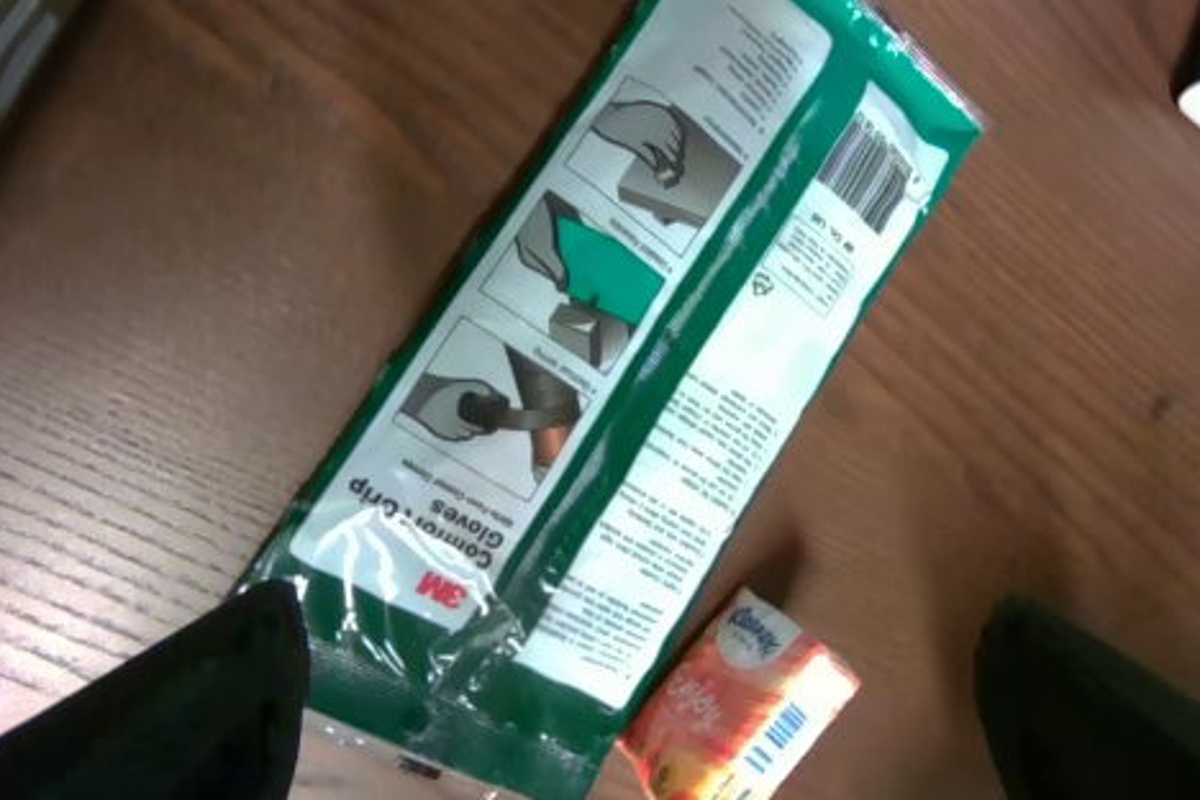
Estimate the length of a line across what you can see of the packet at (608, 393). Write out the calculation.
True span ~ 30.2 cm
Opposite edges: (380, 736), (868, 4)
Apparent span = sqrt((868 - 380)**2 + (736 - 4)**2) = 880 px
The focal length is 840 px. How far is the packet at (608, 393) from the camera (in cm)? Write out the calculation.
Distance from the camera = focal length * true span / apparent span = 840 * 30.2 / 880 = 28.8 cm
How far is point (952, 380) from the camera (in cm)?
34.7
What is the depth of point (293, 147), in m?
0.246
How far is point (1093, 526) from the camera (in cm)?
38.6
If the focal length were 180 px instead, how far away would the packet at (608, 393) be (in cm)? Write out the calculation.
Distance from the camera = focal length * true span / apparent span = 180 * 30.2 / 880 = 6.2 cm
